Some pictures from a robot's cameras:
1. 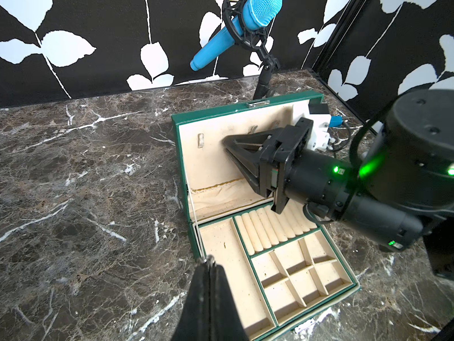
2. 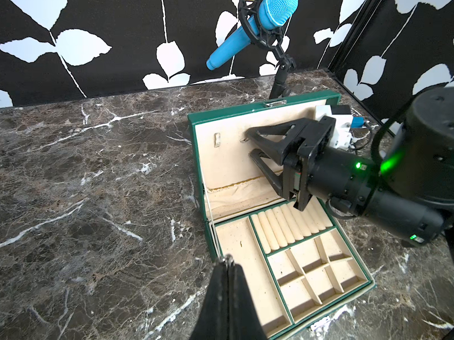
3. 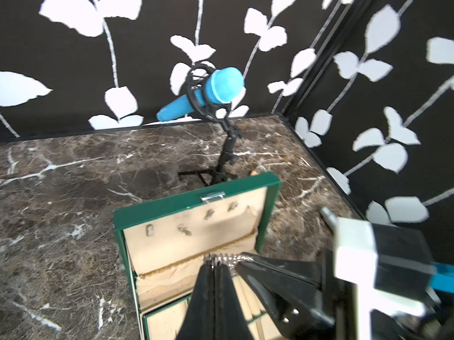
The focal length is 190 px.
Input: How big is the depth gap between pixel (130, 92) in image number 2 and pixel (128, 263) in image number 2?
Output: About 220 mm.
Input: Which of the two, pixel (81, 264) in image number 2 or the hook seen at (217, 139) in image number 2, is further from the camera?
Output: The farther one is pixel (81, 264) in image number 2.
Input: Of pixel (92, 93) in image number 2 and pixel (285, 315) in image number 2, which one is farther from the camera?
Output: Pixel (92, 93) in image number 2, I'd say.
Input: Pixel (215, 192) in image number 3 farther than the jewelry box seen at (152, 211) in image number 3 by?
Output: By about 35 mm.
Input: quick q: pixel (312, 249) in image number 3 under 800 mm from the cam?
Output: yes
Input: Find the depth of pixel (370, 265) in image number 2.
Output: About 373 mm.
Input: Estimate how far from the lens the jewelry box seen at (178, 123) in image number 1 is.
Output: About 223 mm from the camera.
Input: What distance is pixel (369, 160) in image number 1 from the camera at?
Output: Depth: 151 mm.
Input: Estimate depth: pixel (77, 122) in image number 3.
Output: Close to 461 mm.
